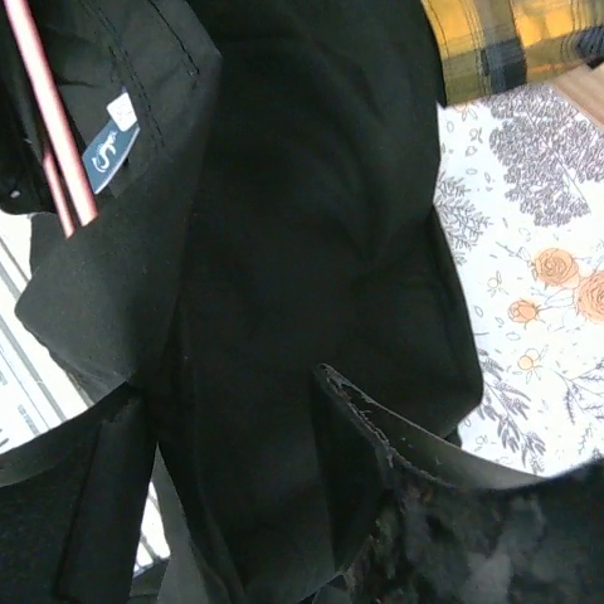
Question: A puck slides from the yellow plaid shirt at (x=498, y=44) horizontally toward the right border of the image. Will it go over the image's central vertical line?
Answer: No

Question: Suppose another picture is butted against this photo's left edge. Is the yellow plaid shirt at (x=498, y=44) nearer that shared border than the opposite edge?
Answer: No

